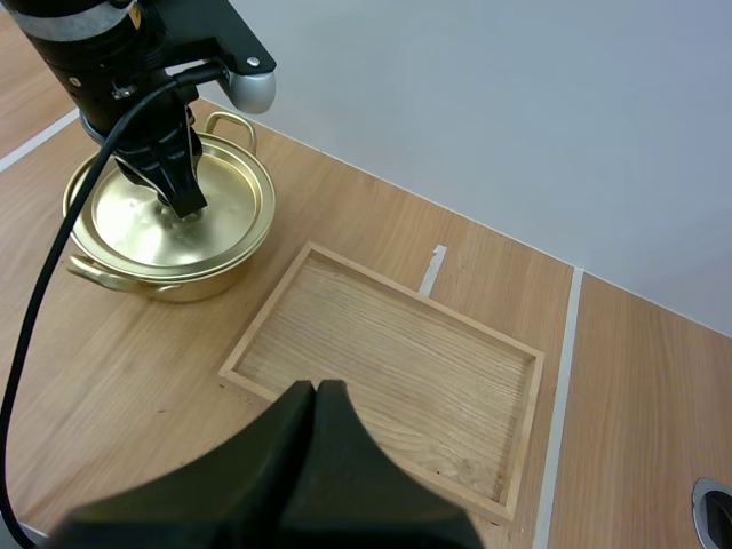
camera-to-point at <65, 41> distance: 21.2 centimeters
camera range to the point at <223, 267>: 35.5 centimeters
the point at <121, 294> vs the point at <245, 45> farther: The point at <121, 294>
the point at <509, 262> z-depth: 51.5 centimeters
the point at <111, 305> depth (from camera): 39.2 centimeters
